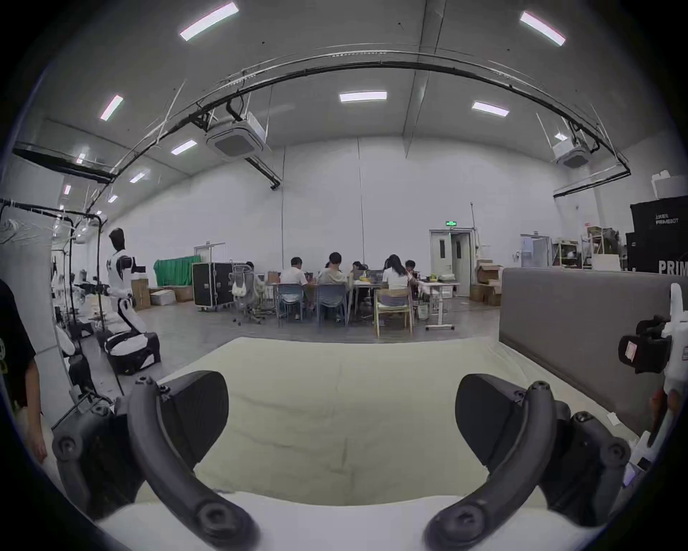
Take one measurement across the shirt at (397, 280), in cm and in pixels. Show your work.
True size ≈ 40.4 cm
Endpoints: (382, 275), (408, 284)
Apparent size = √((408 − 382)² + (284 − 275)²) = 28 px
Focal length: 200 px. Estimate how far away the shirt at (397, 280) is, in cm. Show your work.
Distance = focal length × true size / apparent size = 200 × 40.4 / 28 = 288.6 cm
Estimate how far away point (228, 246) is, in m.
6.55
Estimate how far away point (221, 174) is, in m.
6.44
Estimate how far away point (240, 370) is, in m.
0.94
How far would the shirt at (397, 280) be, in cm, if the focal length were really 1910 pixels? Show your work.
Distance = focal length × true size / apparent size = 1910 × 40.4 / 28 = 2755.9 cm
